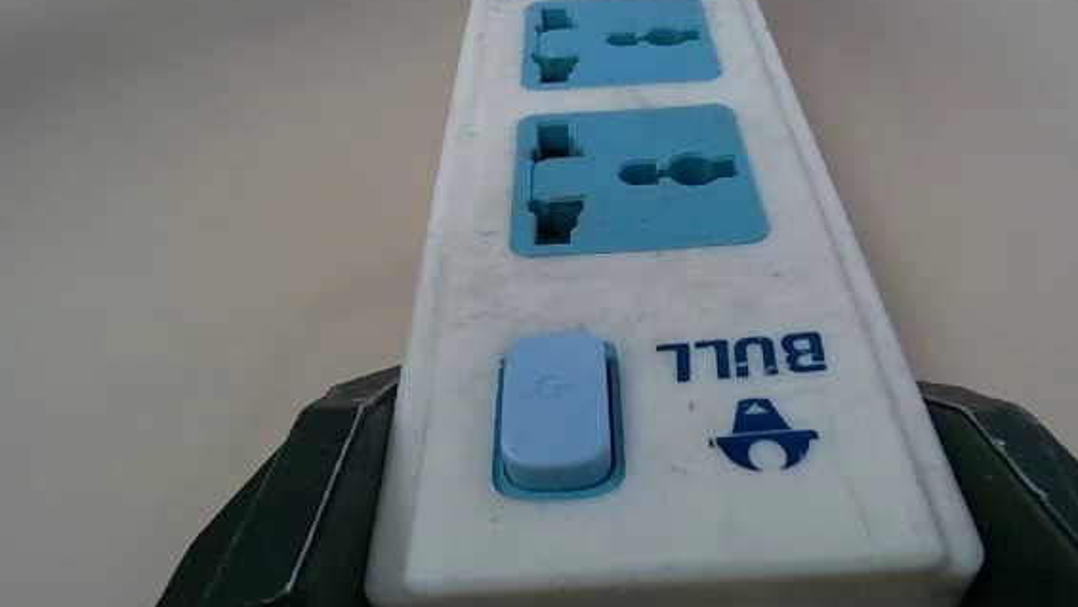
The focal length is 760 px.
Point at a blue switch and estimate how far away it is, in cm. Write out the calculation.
Location: (554, 417)
Edge pixels: (500, 412), (611, 412)
Size in pixels = 611 − 500 = 111 px
True size ≈ 1.1 cm
Depth = focal length × true size ÷ size in pixels = 760 × 1.1 ÷ 111 = 7.5 cm
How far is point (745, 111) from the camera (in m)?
0.114
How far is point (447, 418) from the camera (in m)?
0.076
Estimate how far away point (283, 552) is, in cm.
6.0
